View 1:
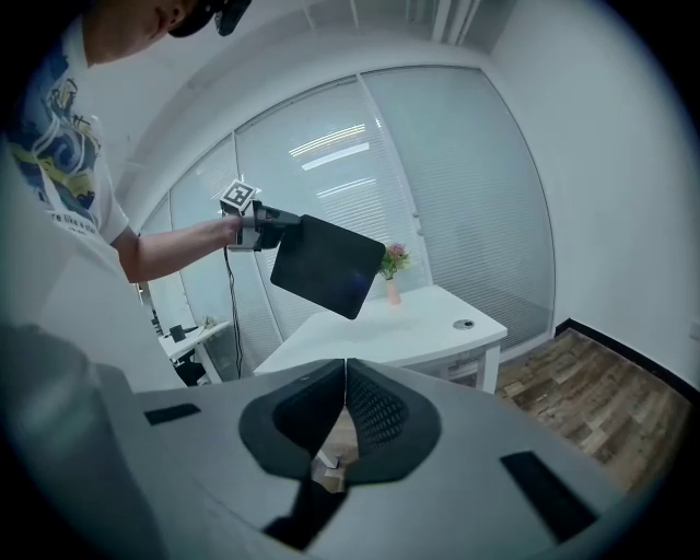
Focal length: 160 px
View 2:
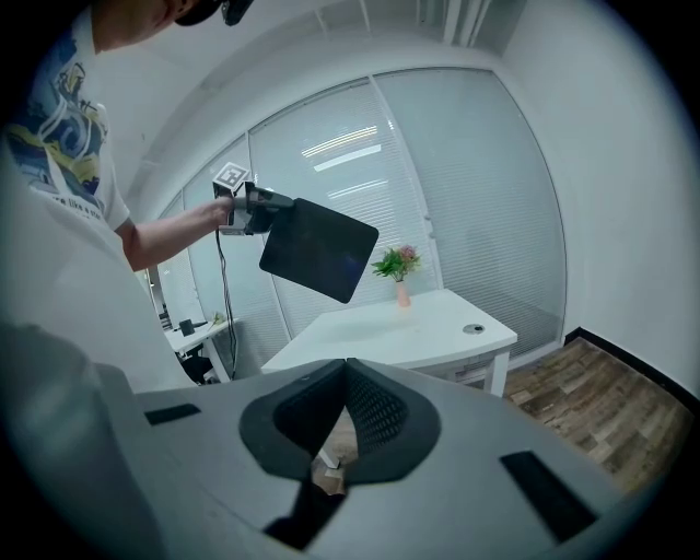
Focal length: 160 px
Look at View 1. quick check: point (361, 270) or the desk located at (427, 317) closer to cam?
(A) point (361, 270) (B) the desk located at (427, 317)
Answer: A
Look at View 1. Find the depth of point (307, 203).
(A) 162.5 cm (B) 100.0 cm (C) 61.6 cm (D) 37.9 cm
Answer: B
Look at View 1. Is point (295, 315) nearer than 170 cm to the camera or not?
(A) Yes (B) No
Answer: A
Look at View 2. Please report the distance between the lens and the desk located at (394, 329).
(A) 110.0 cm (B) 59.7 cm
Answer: B
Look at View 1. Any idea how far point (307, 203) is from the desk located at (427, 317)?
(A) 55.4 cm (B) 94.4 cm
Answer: B
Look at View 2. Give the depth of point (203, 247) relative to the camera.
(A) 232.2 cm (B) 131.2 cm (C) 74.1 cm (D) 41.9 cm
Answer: B
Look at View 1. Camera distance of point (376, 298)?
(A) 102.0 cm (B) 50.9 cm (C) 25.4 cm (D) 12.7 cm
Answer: A
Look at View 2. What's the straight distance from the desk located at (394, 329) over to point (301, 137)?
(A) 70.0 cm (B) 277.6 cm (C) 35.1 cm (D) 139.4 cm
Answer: D
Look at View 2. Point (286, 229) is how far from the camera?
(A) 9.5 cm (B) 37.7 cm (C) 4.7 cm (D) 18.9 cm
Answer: B
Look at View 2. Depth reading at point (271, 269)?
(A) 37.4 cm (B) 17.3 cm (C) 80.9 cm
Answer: A
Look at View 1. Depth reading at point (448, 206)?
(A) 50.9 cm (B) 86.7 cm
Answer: B
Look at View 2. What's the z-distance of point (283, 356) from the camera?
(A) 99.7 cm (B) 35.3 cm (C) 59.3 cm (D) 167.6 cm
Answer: C
